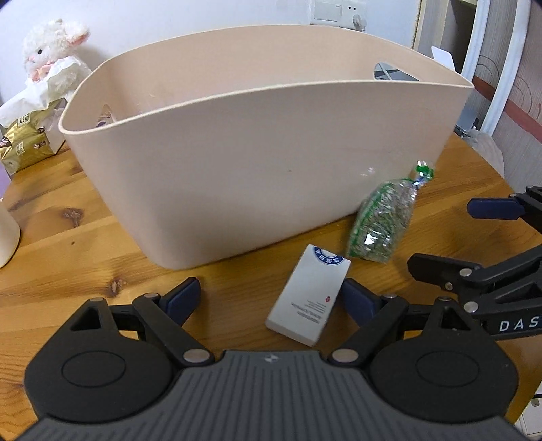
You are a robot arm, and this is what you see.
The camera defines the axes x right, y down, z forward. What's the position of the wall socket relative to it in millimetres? 203, -543, 476
